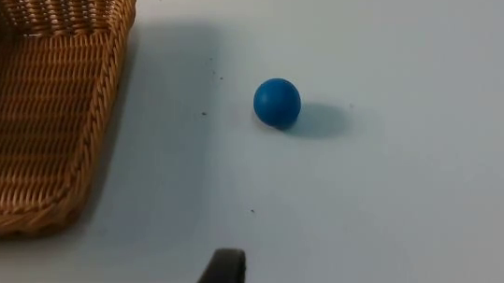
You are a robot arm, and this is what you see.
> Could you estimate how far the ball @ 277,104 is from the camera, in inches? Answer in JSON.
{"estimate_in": 18.3}
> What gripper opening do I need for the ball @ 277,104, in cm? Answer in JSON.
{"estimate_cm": 4.0}
